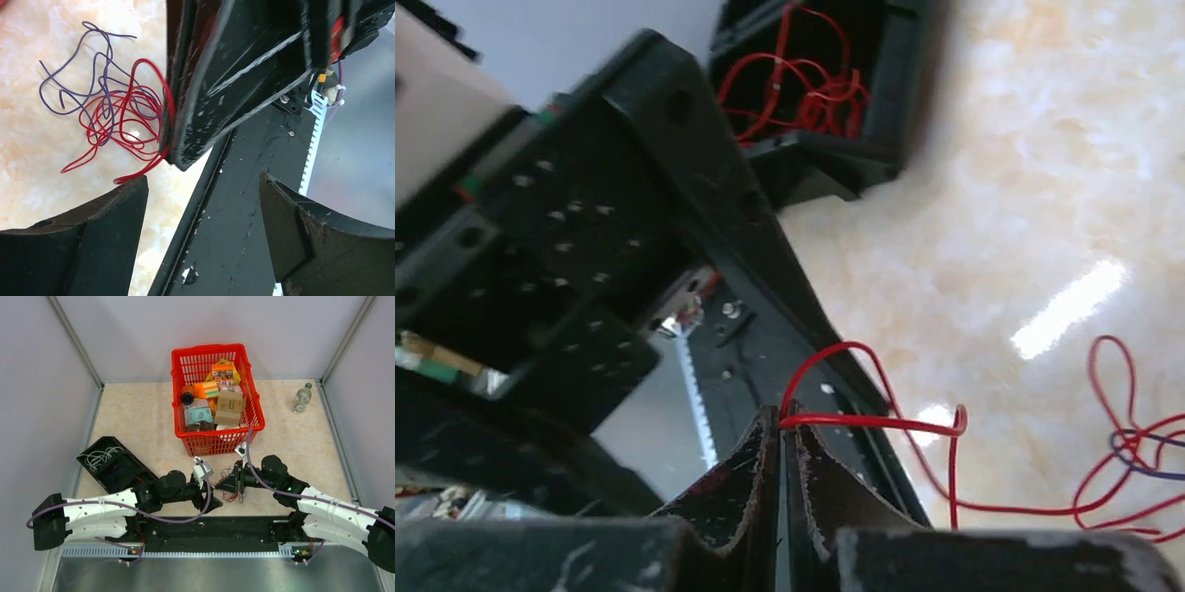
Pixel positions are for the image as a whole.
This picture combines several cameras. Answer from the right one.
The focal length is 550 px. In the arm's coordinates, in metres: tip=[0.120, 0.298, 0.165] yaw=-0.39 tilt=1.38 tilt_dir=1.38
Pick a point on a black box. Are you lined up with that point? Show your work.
Black box: pixel (814, 85)
Spot straight below the gripper: (1026, 486)
Gap right in the image ≈ -0.095 m
Gap up in the image ≈ 0.302 m
Image right, in the arm's axes = (cos(yaw), sin(yaw)) = (cos(-0.39), sin(-0.39)) = (0.925, -0.380)
Image up, in the arm's axes = (-sin(yaw), cos(yaw)) = (0.380, 0.925)
Move = gap right × image right + gap up × image up = -0.095 × (0.925, -0.380) + 0.302 × (0.380, 0.925) = (0.027, 0.315) m
Goal = tip + move = (0.120, 0.298) + (0.027, 0.315) = (0.147, 0.613) m
Distance to move = √(0.027² + 0.315²) = 0.316 m
Lined up (within 0.02 m)? 0.316 ≥ 0.02, so no
